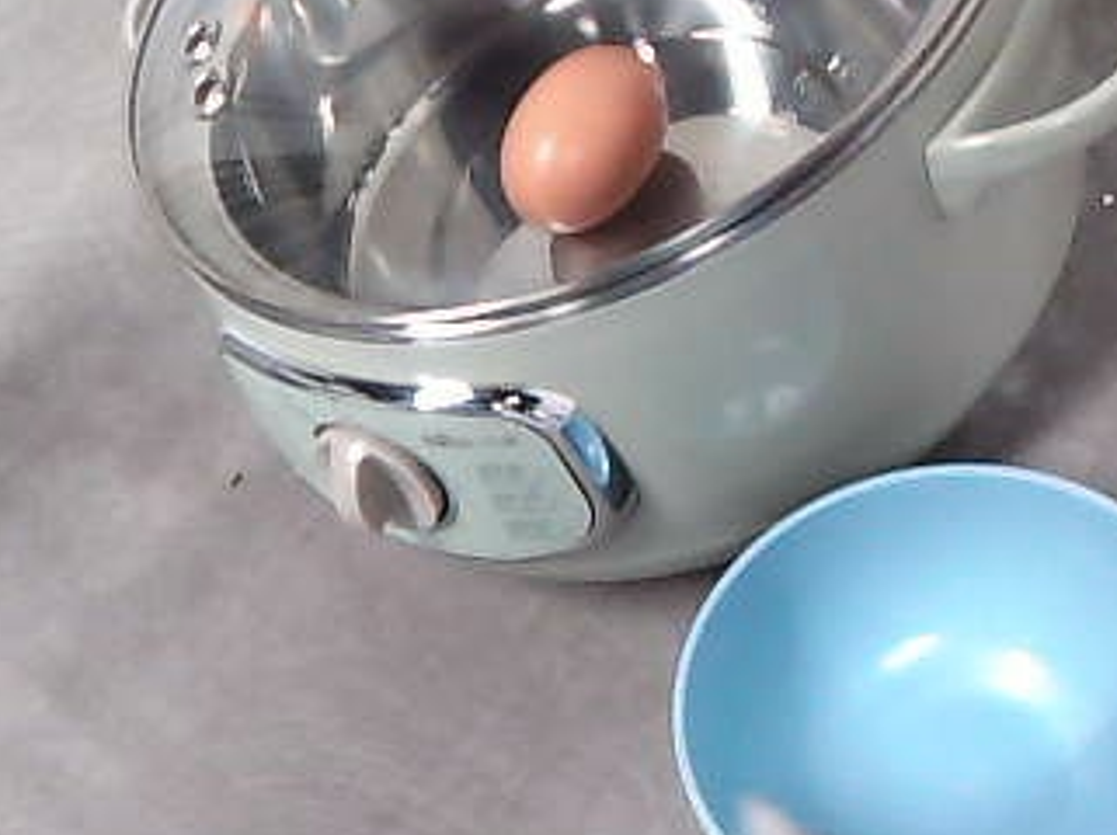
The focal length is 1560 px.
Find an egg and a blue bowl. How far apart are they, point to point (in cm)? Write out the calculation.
Egg: pixel (582, 140), depth ≈ 44.1 cm
Blue bowl: pixel (969, 666), depth ≈ 39.4 cm
Gap in the image plane ≈ 17.1 cm
Depth gap = 44.1 - 39.4 = 4.7 cm
Straight-line distance = sqrt(gap in the image plane^2 + depth gap^2) = sqrt(17.1^2 + 4.7^2) = 17.7 cm
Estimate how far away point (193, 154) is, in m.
0.432
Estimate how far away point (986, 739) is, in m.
0.389
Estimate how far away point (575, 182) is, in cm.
44.4
